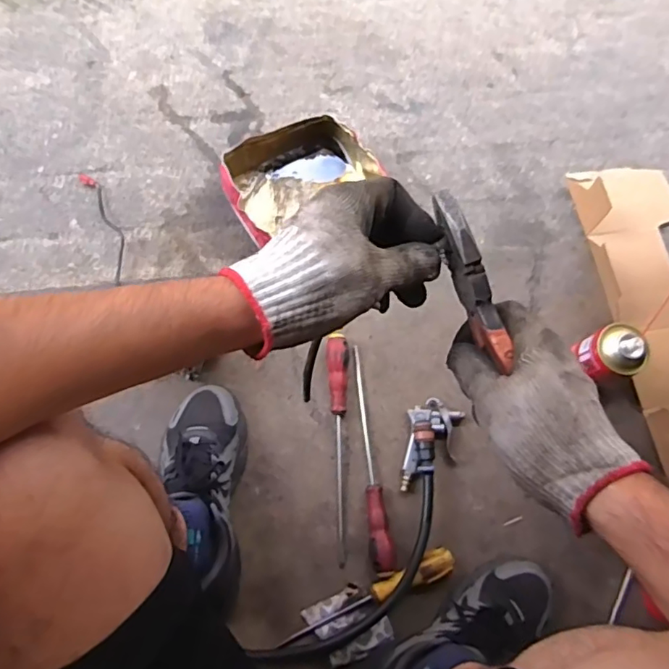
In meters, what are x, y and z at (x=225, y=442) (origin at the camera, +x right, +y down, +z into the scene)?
(-0.143, 0.141, 0.706)

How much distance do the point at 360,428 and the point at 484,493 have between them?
19.4 centimetres

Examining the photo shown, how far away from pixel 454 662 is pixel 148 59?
114.2 centimetres

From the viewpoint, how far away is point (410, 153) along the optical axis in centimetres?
96.4

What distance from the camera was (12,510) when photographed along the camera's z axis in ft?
0.848

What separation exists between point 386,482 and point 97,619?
509 mm

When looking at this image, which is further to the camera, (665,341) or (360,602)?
(665,341)

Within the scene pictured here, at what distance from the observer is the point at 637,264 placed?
0.830 metres

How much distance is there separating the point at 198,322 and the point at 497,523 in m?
0.609

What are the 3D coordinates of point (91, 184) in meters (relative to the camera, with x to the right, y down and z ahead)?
(-0.411, -0.254, 0.912)

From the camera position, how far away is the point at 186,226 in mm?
891

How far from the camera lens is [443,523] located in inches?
29.53

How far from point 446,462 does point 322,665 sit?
306mm

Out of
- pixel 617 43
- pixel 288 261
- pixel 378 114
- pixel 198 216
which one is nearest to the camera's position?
pixel 288 261

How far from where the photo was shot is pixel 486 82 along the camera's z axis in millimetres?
1046

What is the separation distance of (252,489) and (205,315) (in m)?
0.523

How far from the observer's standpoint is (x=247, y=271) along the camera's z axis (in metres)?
0.296

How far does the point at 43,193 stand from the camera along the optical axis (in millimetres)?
910

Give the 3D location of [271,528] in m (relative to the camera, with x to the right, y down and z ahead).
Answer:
(-0.087, 0.266, 0.738)

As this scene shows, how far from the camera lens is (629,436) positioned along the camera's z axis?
81.3cm

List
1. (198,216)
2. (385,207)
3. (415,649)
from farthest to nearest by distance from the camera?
(198,216) > (415,649) > (385,207)

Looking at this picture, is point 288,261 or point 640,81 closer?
point 288,261

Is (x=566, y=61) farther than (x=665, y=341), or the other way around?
(x=566, y=61)
